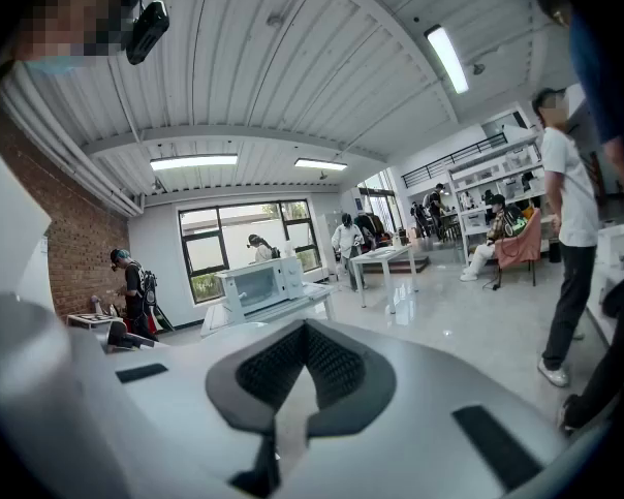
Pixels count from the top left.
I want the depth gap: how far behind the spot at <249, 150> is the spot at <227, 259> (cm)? 108 centimeters
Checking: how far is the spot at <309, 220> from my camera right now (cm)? 422 centimeters
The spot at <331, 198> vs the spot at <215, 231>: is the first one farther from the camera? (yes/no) yes
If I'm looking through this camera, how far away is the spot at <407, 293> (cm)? 194 centimeters
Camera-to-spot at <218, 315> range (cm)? 76 centimeters
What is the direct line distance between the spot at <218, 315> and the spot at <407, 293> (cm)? 219 centimeters
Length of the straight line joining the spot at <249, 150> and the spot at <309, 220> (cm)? 246 centimeters
